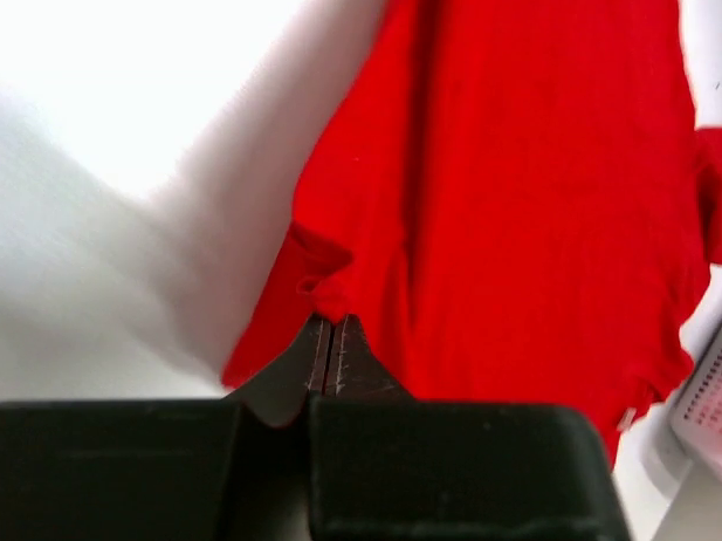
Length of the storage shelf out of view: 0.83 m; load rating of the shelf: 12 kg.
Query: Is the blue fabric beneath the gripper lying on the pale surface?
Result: The fabric lying on the pale surface is red, not blue.
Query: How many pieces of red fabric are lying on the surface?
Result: There is one piece of red fabric.
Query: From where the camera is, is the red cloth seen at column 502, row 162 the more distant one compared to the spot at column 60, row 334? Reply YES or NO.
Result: YES
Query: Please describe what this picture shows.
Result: A dark gripper is positioned at a crumpled piece of fabric that lies on a pale surface, with part of a light-coloured perforated object visible at the right edge.
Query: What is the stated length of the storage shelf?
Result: 0.83 m
